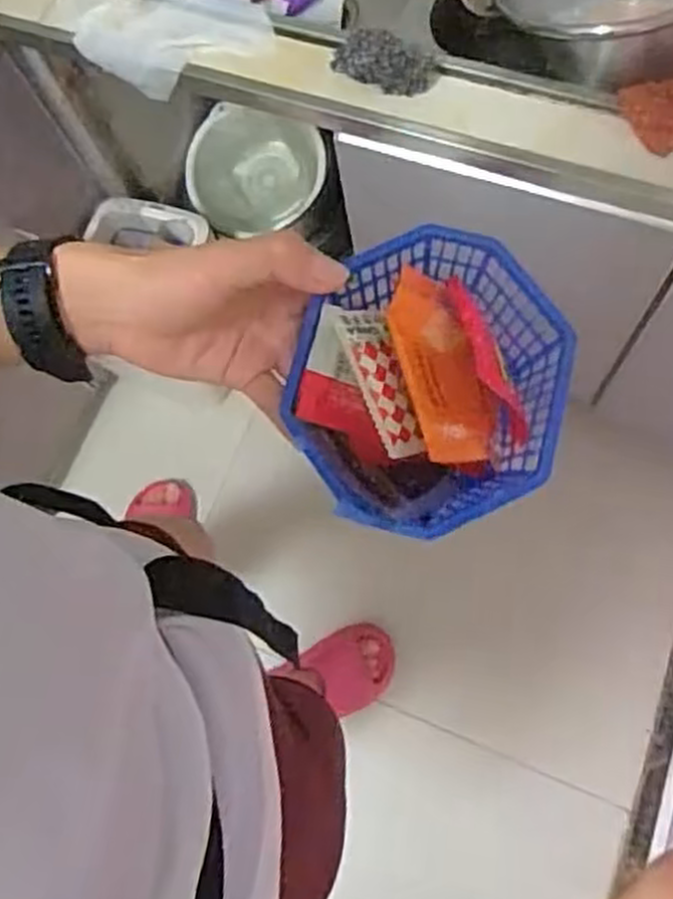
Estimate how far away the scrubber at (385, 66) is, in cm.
80.2
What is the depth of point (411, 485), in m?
0.308
